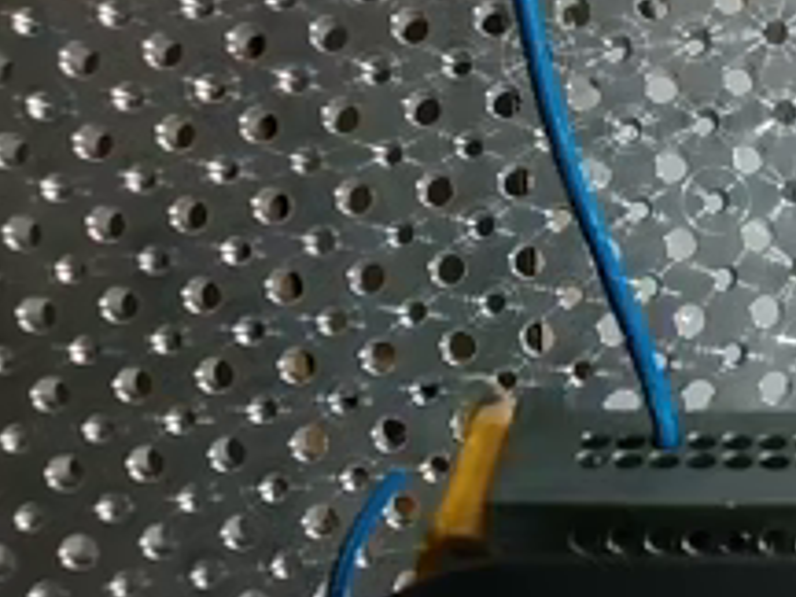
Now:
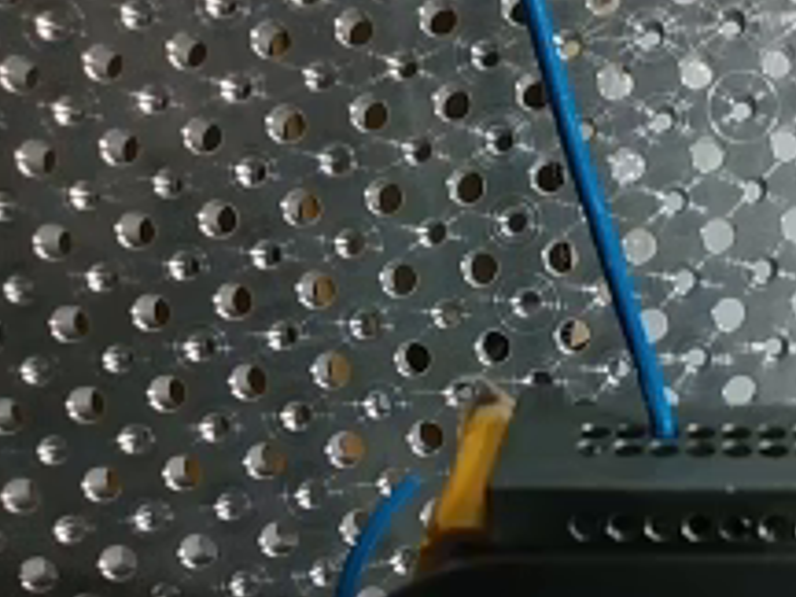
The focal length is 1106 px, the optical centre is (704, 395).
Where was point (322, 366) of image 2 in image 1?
[289, 361]
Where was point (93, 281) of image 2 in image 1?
[62, 273]
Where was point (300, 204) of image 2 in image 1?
[271, 202]
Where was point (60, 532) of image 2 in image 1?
[22, 521]
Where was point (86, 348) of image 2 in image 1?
[53, 338]
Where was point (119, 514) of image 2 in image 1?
[81, 502]
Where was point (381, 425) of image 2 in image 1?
[345, 421]
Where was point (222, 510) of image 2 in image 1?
[186, 502]
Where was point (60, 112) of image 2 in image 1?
[35, 106]
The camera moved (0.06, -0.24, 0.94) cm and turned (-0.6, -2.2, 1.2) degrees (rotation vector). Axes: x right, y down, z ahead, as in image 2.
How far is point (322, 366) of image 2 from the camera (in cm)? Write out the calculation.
In image 1: (289, 361)
Lens distortion: small
With the camera's turn undone = (289, 361) rotated by (0.6, 2.2, -1.2) degrees = (336, 358)
Shift in x = 336 - 322 = 14 px
Pixels from centre = 336 - 704 = -368 px
Depth = (focal length × move right - pixels from centre × move ahead) / shift = (1106 × 0.06 - (-368) × 0.94) / 14 = (66.36 - (-345.92)) / 14 = 412.28 / 14 = 29.4 cm
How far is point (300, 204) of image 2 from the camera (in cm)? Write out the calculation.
In image 1: (271, 202)
Lens distortion: small
With the camera's turn undone = (271, 202) rotated by (0.6, 2.2, -1.2) degrees = (315, 201)
Shift in x = 315 - 300 = 15 px
Pixels from centre = 315 - 704 = -389 px
Depth = (focal length × move right - pixels from centre × move ahead) / shift = (1106 × 0.06 - (-389) × 0.94) / 15 = (66.36 - (-365.66)) / 15 = 432.02 / 15 = 28.8 cm
